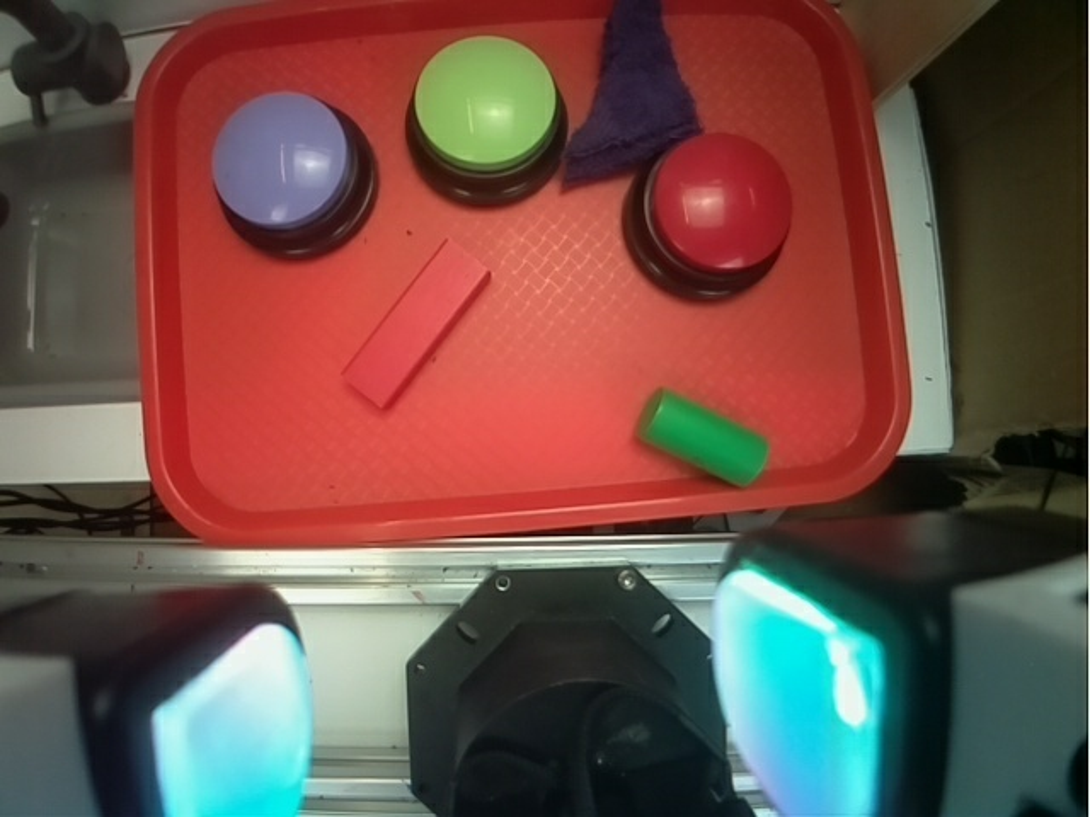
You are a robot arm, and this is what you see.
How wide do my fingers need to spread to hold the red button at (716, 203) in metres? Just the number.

0.071

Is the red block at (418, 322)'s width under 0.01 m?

no

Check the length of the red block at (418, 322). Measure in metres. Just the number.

0.091

